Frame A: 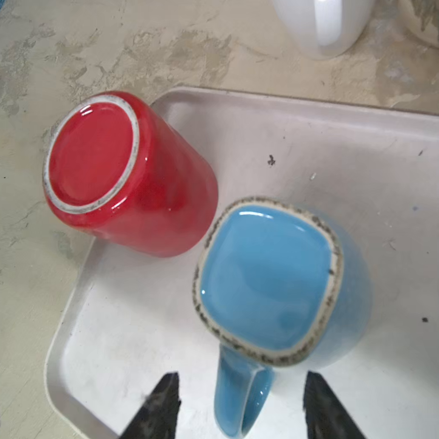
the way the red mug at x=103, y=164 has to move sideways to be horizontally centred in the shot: right.
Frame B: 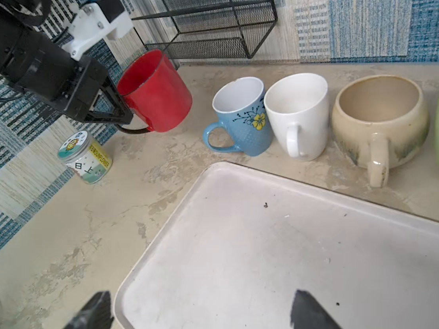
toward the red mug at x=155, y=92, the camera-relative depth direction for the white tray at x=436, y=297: farther
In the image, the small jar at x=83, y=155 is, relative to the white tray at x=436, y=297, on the left.
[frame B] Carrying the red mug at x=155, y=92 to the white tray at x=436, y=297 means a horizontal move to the right in the frame.
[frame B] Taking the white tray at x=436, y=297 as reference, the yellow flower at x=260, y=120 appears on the left side in the photo.
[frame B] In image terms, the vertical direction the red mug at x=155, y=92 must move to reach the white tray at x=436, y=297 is down.
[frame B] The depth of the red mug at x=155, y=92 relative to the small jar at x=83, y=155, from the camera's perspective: closer.
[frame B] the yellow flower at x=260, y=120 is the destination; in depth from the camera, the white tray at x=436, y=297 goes farther
